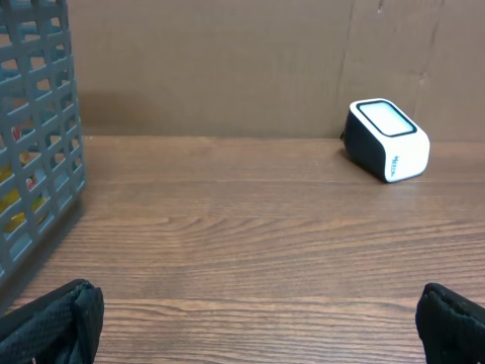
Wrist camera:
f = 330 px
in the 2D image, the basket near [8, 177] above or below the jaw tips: Above
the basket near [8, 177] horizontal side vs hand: Left
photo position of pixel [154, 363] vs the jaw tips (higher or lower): Lower
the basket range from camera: 25 centimeters
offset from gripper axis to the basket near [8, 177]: Left: 19 centimeters and down: 4 centimeters
